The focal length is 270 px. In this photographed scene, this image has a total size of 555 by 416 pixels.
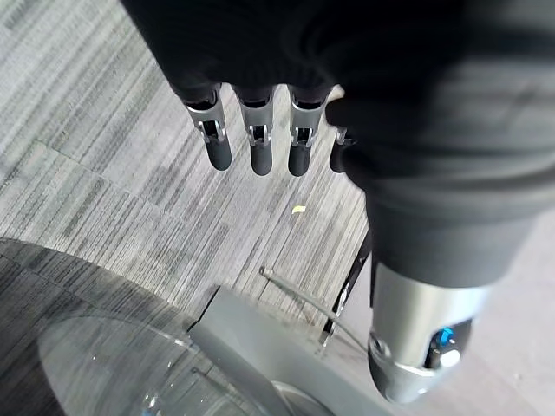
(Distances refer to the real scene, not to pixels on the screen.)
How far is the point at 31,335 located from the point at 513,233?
0.656 meters

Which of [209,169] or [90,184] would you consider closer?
[90,184]

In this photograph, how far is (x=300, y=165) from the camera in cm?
18.6

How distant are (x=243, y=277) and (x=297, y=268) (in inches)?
7.79

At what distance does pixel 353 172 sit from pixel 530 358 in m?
0.861

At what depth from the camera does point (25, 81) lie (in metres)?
0.398

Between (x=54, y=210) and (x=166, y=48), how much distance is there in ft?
1.681

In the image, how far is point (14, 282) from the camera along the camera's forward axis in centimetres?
43.2

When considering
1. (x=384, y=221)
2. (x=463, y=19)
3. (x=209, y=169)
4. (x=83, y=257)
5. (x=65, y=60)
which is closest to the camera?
(x=463, y=19)

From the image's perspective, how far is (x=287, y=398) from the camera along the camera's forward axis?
0.414 meters

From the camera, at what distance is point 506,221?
59 millimetres

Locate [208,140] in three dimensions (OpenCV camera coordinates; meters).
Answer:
(-0.048, -0.053, 0.170)

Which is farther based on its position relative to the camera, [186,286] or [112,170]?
[186,286]

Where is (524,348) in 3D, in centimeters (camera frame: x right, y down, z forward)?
(57.5, 30.0, 65.1)

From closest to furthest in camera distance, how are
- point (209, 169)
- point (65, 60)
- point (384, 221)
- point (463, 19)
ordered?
point (463, 19) → point (384, 221) → point (65, 60) → point (209, 169)

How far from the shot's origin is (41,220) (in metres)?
0.440

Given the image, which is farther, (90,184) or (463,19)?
(90,184)

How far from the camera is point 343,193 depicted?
3.074 ft

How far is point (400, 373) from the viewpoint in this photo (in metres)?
0.096

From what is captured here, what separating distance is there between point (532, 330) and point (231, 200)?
79.8cm

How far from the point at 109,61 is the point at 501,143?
590 millimetres

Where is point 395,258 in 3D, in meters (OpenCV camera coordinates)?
(0.030, 0.009, 0.074)

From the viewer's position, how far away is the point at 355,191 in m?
0.974
